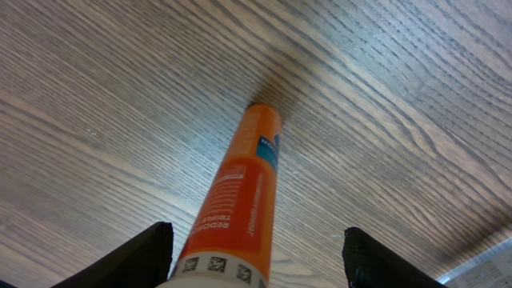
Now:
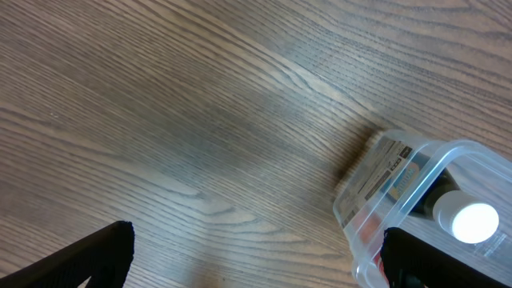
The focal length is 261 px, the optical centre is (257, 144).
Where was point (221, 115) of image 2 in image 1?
[300, 165]
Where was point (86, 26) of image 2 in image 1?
[134, 25]
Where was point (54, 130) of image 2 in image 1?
[92, 148]
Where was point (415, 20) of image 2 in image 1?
out of view
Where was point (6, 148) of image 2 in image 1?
[40, 158]
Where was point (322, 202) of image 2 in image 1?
hidden
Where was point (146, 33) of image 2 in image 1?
[217, 46]
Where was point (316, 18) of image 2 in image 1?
[486, 54]
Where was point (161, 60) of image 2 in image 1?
[232, 85]
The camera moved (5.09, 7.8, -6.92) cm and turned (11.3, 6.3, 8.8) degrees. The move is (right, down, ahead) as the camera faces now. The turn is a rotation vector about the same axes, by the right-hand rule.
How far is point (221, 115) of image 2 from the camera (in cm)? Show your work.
In image 1: (300, 165)
Lens distortion: small
Without the rotation = (300, 165) rotated by (-11.3, -6.3, -8.8) degrees = (279, 213)
Parallax in y = 213 - 115 = 98 px
Pixels from centre = 213 - 144 = 69 px
Depth = (focal length · move down - pixels from centre · move ahead) / parallax = (261 · 7.8 - 69 · (-6.92)) / 98 = (2035.8 - (-477.48)) / 98 = 2513.28 / 98 = 25.6 cm
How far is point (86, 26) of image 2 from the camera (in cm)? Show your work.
In image 1: (134, 25)
Lens distortion: small
Without the rotation = (134, 25) rotated by (-11.3, -6.3, -8.8) degrees = (93, 99)
Parallax in y = 99 - 26 = 73 px
Pixels from centre = 99 - 144 = -45 px
Depth = (focal length · move down - pixels from centre · move ahead) / parallax = (261 · 7.8 - (-45) · (-6.92)) / 73 = (2035.8 - 311.4) / 73 = 1724.4 / 73 = 23.6 cm
